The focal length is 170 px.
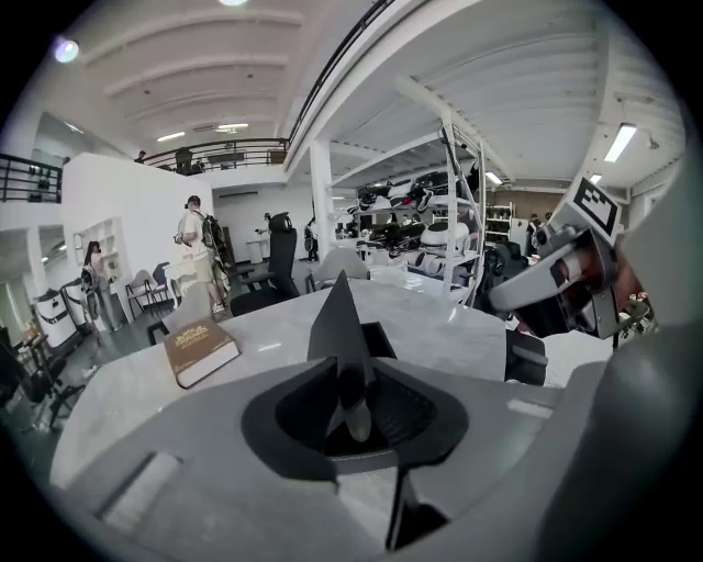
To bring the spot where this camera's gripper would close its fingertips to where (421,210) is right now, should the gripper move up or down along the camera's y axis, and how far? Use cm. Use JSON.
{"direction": "up", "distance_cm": 50.8}

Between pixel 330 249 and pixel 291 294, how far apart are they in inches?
57.91

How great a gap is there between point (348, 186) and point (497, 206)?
4735mm

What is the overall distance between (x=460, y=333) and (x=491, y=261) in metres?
0.876

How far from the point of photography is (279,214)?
136.3 cm

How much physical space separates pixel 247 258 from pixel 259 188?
2.283m

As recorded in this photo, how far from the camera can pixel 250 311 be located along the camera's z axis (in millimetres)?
1157

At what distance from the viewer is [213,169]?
3178 millimetres

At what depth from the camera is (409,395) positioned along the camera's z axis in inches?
2.67

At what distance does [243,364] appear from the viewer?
313 mm

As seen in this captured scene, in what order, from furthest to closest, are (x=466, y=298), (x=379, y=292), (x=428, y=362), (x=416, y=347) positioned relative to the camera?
(x=466, y=298) → (x=379, y=292) → (x=416, y=347) → (x=428, y=362)

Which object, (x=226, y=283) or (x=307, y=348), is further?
(x=226, y=283)

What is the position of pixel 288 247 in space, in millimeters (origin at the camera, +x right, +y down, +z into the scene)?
(-501, -246, 1289)

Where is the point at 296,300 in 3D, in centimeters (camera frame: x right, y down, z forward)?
(-21.6, 9.0, 64.3)

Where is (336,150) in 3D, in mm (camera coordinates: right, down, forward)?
(-258, -2446, 2733)

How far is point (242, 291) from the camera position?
2851 millimetres

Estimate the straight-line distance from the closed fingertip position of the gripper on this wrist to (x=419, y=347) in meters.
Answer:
0.299

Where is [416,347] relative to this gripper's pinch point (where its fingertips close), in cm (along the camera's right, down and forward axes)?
(14.5, 10.6, 23.9)

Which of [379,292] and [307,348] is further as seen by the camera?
[379,292]

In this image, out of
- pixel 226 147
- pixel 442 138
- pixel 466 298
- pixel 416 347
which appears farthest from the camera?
pixel 226 147

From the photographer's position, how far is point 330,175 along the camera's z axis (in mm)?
2365

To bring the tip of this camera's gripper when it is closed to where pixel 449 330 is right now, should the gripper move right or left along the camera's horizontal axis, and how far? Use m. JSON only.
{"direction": "right", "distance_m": 0.251}

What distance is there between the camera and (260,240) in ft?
16.238

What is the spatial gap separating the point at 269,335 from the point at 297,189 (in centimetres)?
587.9

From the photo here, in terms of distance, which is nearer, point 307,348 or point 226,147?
point 307,348

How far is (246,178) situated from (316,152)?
2669mm

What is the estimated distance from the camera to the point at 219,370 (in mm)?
288
